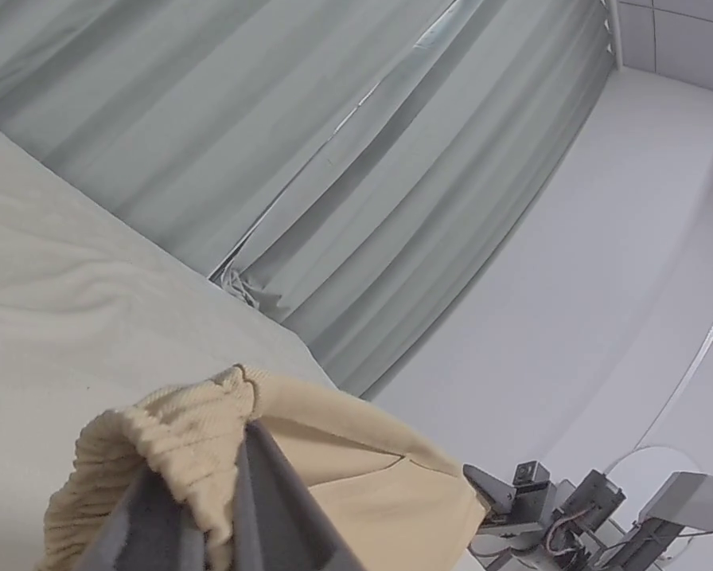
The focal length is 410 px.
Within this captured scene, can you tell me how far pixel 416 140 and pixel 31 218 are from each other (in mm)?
1309

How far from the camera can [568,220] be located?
2377 millimetres

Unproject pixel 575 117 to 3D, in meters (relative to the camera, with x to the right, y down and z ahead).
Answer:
(1.351, -0.901, 2.319)

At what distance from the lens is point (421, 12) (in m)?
1.268

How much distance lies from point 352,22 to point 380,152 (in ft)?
1.512

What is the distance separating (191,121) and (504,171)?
62.17 inches

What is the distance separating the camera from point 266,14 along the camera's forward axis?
934 mm

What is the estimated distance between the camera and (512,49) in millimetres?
1617

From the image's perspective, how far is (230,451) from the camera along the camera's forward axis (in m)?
0.079

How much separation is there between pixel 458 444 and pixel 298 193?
1631 millimetres

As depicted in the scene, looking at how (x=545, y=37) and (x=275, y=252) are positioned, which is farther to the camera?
(x=545, y=37)

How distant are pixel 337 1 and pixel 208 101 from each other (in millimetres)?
495

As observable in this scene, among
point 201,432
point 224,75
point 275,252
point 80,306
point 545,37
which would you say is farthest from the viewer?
point 545,37

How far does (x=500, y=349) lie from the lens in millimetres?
2316

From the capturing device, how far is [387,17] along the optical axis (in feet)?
3.905

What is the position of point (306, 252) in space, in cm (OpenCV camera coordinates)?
(-17.4, -11.5, 148.5)

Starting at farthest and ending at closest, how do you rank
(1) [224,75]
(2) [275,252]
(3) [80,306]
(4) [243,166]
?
1. (2) [275,252]
2. (4) [243,166]
3. (1) [224,75]
4. (3) [80,306]

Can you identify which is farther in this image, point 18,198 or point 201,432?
point 18,198

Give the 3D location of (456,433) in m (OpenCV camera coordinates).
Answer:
(0.550, 0.779, 2.265)

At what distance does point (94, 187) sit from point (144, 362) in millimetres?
659

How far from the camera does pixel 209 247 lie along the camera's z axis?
4.130ft

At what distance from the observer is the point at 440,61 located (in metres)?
1.437

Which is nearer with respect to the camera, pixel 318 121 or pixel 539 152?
pixel 318 121
